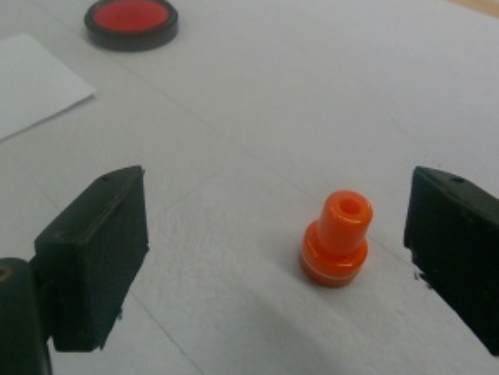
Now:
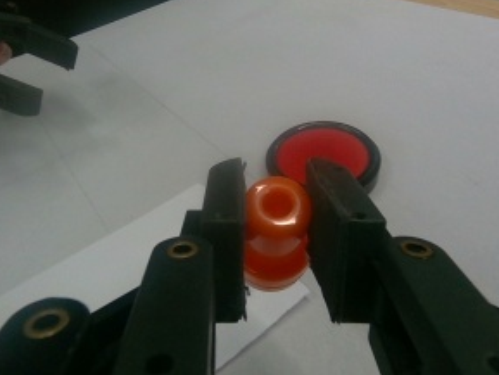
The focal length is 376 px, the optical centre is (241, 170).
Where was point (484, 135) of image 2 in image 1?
[262, 15]
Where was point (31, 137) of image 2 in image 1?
out of view
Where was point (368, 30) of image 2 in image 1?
out of view
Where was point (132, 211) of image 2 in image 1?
out of view
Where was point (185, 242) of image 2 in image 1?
on the gripper
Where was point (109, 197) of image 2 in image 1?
out of view
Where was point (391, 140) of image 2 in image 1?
[194, 14]
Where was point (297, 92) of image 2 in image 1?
out of view
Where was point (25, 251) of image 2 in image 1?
out of view
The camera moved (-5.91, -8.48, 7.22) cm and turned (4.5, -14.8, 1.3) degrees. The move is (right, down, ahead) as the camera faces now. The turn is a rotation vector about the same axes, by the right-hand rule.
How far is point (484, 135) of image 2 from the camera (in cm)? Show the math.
In image 1: (262, 15)
Lens distortion: small
With the camera's turn undone = (262, 15) rotated by (-4.5, 14.8, -1.3) degrees = (358, 41)
Shift in x = 358 - 484 = -126 px
Pixels from centre = 358 - 241 = 117 px
Depth = (focal length * move right - pixels from centre * move ahead) / shift = (376 * (-5.91) - 117 * 7.22) / (-126) = (-2222.16 - 844.74) / (-126) = -3066.9 / (-126) = 24.3 cm
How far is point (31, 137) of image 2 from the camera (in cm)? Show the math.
In image 1: out of view, so can't triangulate
Depth by eye ≈ 31.6 cm
